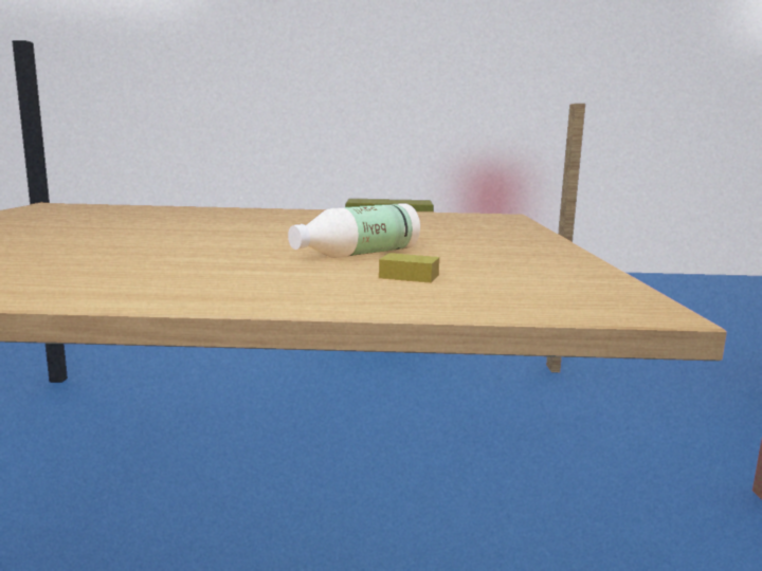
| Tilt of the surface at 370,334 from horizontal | 90° |
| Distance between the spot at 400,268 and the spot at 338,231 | 5.1in |
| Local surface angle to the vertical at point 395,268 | 0° |
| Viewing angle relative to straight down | 77° |
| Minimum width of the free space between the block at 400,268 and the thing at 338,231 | 3.0in |
